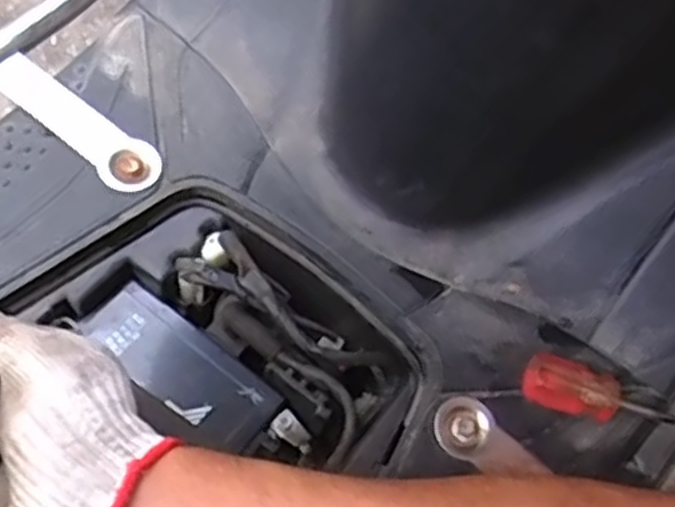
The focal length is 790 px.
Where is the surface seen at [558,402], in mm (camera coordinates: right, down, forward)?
(118, 80, 416)

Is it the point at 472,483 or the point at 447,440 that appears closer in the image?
the point at 472,483

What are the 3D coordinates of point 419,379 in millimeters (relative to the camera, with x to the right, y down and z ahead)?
(46, 70, 436)

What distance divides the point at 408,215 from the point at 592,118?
0.12m

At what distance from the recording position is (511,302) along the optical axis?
0.45 meters

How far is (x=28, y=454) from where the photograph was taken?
30.6 centimetres

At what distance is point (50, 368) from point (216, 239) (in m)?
0.16

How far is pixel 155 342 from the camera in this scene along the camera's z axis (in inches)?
17.61

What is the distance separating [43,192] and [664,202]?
0.34 meters

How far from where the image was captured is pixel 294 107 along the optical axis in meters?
0.48

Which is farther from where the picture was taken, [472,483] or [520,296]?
[520,296]

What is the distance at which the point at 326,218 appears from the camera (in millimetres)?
461

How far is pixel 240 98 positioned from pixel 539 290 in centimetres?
21.4

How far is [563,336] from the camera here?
448 mm

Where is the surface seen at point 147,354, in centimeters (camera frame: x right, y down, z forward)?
(-10.5, 5.6, 44.4)

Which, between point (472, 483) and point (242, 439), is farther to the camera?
point (242, 439)

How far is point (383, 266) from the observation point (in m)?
0.45

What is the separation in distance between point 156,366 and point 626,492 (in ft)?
0.83

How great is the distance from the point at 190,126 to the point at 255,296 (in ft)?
0.37

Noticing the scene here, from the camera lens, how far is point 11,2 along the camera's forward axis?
0.89 m

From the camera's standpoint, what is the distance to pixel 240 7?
1.603ft
